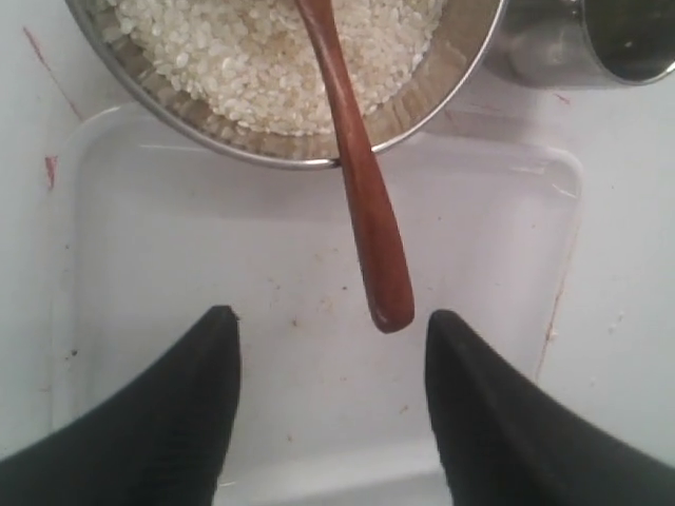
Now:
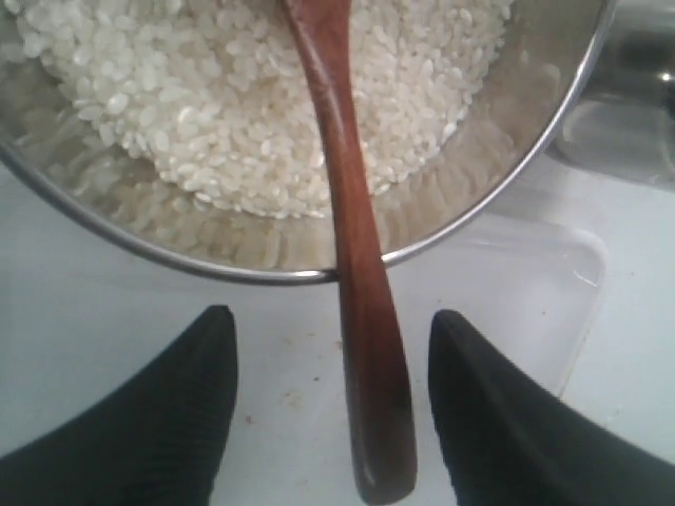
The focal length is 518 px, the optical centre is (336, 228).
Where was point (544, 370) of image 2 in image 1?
[539, 275]
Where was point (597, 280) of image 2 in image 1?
[576, 192]
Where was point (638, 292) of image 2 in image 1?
[616, 202]
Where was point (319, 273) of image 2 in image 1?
[327, 161]
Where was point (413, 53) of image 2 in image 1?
[382, 4]
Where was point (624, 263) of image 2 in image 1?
[598, 176]
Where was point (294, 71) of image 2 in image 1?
[297, 25]
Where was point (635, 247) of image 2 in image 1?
[606, 161]
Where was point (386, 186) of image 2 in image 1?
[374, 107]
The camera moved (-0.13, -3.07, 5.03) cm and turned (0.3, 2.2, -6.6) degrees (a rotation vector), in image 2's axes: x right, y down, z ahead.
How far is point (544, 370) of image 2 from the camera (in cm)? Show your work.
In image 1: (539, 275)
Lens distortion: small
With the camera's turn undone = (539, 275) rotated by (-0.3, -2.2, 6.6) degrees = (510, 299)
Parallax in y = 299 − 370 = -71 px
Pixels from centre = 299 − 228 = 71 px
Depth = (focal length × move down − pixels from centre × move ahead) ÷ parallax = (518 × (-3.07) − 71 × 5.03) ÷ (-71) = (-1590.26 − 357.13) ÷ (-71) = -1947.39 ÷ (-71) = 27.4 cm
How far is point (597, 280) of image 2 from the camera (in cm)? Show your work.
In image 1: (576, 192)
Lens distortion: small
With the camera's turn undone = (576, 192) rotated by (-0.3, -2.2, 6.6) degrees = (555, 222)
Parallax in y = 222 − 280 = -58 px
Pixels from centre = 222 − 228 = -6 px
Depth = (focal length × move down − pixels from centre × move ahead) ÷ parallax = (518 × (-3.07) − (-6) × 5.03) ÷ (-58) = (-1590.26 − (-30.18)) ÷ (-58) = -1560.08 ÷ (-58) = 26.9 cm
